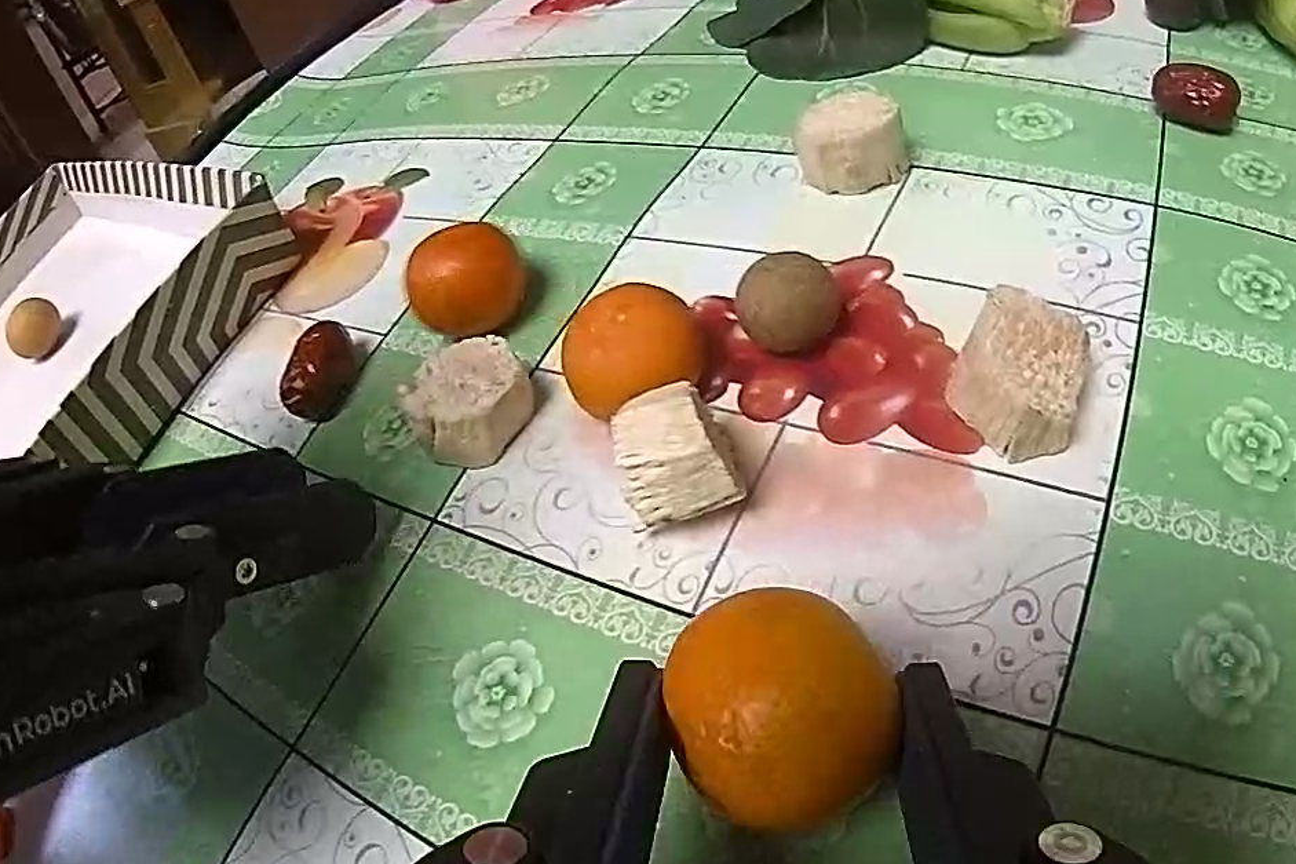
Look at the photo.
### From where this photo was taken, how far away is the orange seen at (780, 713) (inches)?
Depth: 4.0 in.

